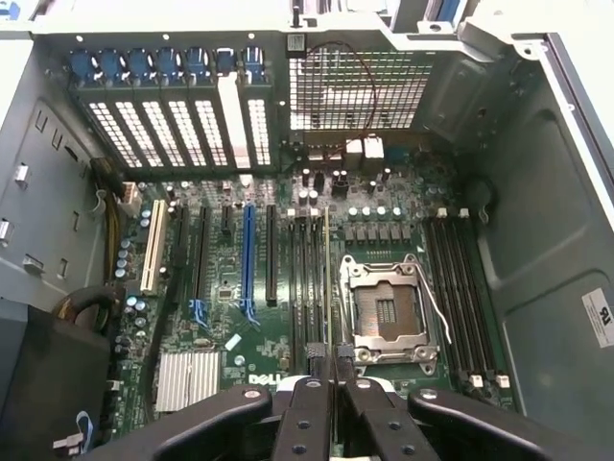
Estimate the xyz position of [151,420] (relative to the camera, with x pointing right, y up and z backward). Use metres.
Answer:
(-0.114, -0.136, -0.276)

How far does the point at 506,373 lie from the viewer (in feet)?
0.969

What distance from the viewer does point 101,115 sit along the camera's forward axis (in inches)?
11.77

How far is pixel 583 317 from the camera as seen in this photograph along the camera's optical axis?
222 millimetres

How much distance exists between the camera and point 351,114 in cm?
34.0

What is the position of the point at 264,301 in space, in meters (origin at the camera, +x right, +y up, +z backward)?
(-0.035, -0.056, -0.320)

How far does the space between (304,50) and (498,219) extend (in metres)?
0.209

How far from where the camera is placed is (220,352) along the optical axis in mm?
299

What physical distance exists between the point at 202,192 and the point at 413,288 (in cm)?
21.5

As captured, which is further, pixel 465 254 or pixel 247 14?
pixel 465 254

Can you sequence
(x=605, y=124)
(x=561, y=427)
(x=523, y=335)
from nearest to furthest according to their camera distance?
1. (x=605, y=124)
2. (x=561, y=427)
3. (x=523, y=335)

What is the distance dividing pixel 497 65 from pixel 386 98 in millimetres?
90

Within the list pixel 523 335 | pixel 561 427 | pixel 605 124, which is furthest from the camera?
pixel 523 335

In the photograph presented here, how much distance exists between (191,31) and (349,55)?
11.3cm

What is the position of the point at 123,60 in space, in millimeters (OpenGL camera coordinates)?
(-132, 126, -269)

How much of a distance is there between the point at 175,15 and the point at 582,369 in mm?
340

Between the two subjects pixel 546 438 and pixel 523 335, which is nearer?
pixel 546 438

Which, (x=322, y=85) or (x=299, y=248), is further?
(x=299, y=248)

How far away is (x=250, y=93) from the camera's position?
0.286 m

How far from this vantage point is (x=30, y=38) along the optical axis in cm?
24.2

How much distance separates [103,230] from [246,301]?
0.140 metres

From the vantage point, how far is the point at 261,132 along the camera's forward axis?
326 millimetres

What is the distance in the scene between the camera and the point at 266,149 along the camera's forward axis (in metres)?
0.346
